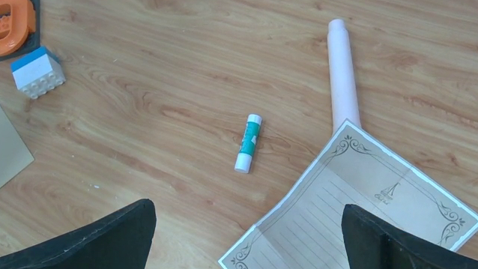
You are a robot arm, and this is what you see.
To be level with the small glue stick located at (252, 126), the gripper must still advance 9.9 inches.
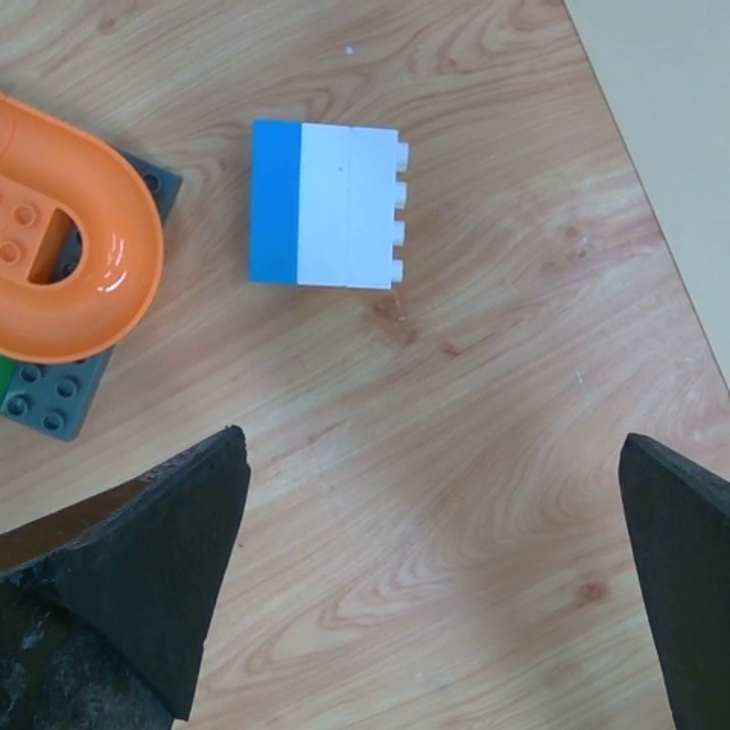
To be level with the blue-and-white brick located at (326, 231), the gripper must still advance 5.1 inches.
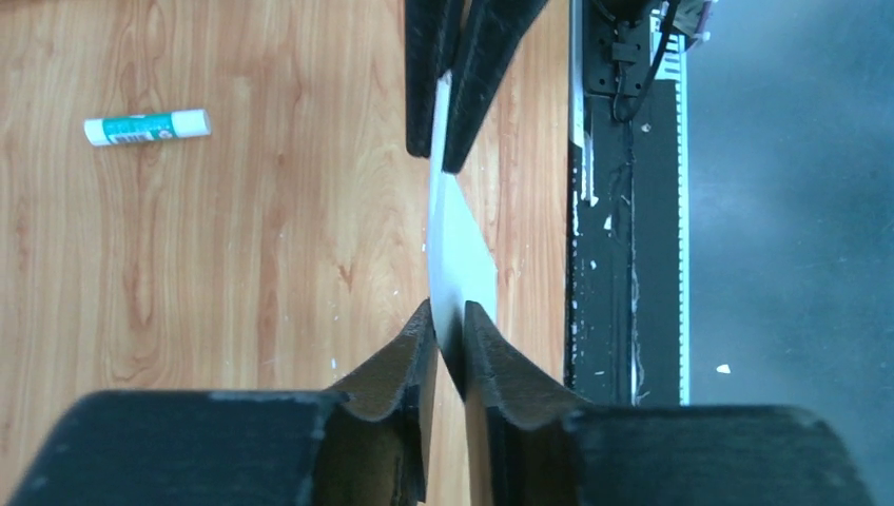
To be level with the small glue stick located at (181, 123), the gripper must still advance 8.5 inches.
